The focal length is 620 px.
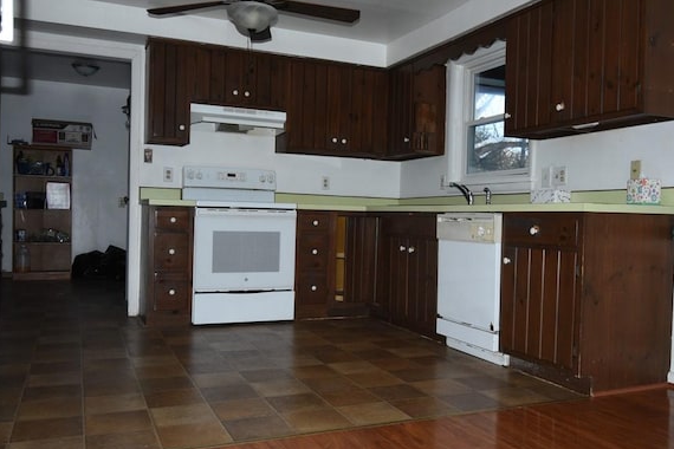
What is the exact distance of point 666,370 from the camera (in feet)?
10.0

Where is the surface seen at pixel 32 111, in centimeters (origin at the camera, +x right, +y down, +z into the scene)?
(-378, -140, 776)

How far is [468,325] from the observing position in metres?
3.61

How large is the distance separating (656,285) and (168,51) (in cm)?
373

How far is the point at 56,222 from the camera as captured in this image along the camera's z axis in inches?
308

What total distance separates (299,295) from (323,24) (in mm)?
2187

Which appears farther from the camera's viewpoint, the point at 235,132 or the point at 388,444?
the point at 235,132

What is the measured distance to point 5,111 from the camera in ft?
25.1

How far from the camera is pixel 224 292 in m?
4.48

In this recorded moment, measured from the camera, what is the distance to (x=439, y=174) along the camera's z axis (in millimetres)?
5088

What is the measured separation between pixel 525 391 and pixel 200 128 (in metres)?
3.35

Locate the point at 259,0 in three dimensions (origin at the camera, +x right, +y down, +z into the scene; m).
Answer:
(-0.44, -1.28, 3.54)

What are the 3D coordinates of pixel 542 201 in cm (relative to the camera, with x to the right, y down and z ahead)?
(113, -13, 337)

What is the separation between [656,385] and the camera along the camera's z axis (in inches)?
119

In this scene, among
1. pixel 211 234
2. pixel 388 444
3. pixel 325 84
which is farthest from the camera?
pixel 325 84

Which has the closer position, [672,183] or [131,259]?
[672,183]

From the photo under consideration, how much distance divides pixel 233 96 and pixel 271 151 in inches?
24.6

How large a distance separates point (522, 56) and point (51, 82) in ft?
20.4

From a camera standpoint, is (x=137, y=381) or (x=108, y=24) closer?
(x=137, y=381)

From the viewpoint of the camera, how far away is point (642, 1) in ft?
9.71

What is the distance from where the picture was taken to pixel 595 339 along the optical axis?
284 centimetres

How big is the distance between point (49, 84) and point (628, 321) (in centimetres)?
732

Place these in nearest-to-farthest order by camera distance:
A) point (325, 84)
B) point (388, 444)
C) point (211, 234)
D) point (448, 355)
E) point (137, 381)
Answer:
point (388, 444) → point (137, 381) → point (448, 355) → point (211, 234) → point (325, 84)
